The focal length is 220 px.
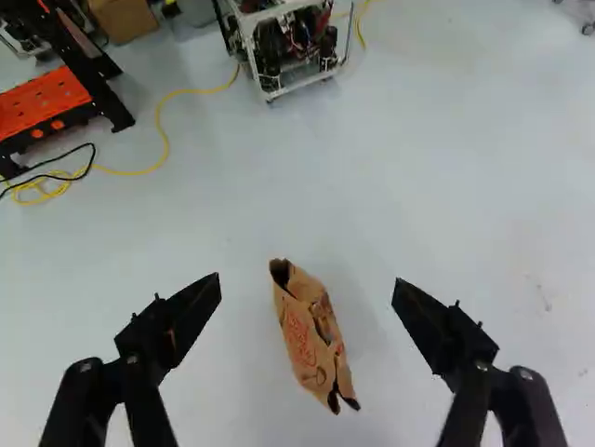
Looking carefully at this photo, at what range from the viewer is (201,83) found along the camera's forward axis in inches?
50.17

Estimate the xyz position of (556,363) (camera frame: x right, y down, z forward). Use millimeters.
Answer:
(903, 472, 759)

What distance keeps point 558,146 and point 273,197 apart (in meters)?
1.44

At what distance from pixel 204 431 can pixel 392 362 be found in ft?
2.23

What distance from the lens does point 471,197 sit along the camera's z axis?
991 mm

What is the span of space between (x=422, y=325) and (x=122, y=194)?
132.7cm

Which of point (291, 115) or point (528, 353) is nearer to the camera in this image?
point (528, 353)

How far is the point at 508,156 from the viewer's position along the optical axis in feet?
3.47

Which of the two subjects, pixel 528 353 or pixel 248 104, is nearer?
pixel 528 353

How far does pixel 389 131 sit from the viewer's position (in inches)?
44.36

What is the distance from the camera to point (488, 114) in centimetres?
115.1

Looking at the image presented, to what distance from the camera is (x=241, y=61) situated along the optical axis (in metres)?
1.20

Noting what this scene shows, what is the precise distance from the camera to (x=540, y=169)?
40.60 inches

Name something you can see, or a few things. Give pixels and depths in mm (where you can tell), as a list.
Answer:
- floor (446, 186): 1014 mm
- grocery bag (315, 340): 549 mm
- yellow cable (165, 147)
- cart (295, 54): 1082 mm

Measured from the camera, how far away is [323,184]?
1033 mm

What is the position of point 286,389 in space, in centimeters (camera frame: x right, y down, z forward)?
(-6.3, 54.5, 76.7)

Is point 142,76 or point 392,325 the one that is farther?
point 142,76

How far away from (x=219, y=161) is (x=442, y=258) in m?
1.09
